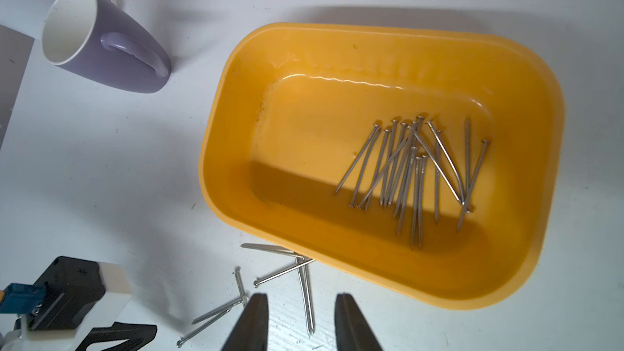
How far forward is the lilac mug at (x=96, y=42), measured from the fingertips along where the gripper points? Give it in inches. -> ~7.9 in
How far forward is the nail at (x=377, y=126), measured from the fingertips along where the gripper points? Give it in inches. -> ~6.6 in
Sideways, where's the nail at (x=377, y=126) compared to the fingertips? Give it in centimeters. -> right by 7.0 cm
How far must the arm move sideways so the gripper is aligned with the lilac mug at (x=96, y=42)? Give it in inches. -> left by 7.6 in
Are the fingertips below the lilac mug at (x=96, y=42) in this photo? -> yes
